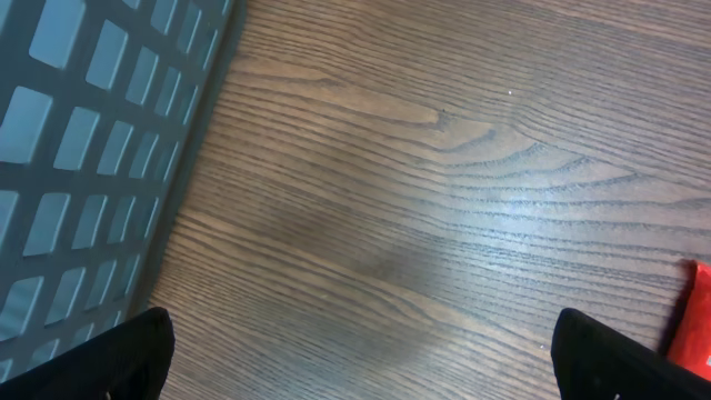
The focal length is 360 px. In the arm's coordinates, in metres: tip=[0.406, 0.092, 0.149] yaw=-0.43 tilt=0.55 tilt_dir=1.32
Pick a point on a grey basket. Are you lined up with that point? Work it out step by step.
Grey basket: at (114, 62)
Going straight down, the gripper lands at: (379, 268)
Gap right in the image ≈ -0.104 m
Gap up in the image ≈ 0.092 m
Image right, in the arm's axes = (cos(yaw), sin(yaw)) = (cos(-0.43), sin(-0.43)) = (0.909, -0.417)
Image up, in the arm's axes = (-sin(yaw), cos(yaw)) = (0.417, 0.909)
Move = gap right × image right + gap up × image up = -0.104 × (0.909, -0.417) + 0.092 × (0.417, 0.909) = (-0.056, 0.127) m
New position = tip + move = (0.406, 0.092) + (-0.056, 0.127) = (0.350, 0.219) m
Length of the move = √((-0.056)² + 0.127²) = 0.139 m
Lined up (within 0.02 m)? 0.139 ≥ 0.02, so no
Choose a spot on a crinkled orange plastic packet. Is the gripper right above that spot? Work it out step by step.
Crinkled orange plastic packet: at (690, 351)
Going straight down, the gripper lands at: (379, 268)
Gap right in the image ≈ 0.182 m
Gap up in the image ≈ -0.043 m
Image right, in the arm's axes = (cos(yaw), sin(yaw)) = (cos(-0.43), sin(-0.43)) = (0.909, -0.417)
Image up, in the arm's axes = (-sin(yaw), cos(yaw)) = (0.417, 0.909)
Move = gap right × image right + gap up × image up = 0.182 × (0.909, -0.417) + (-0.043) × (0.417, 0.909) = (0.148, -0.115) m
New position = tip + move = (0.406, 0.092) + (0.148, -0.115) = (0.554, -0.023) m
Length of the move = √(0.148² + (-0.115)²) = 0.187 m
Lined up (within 0.02 m)? 0.187 ≥ 0.02, so no
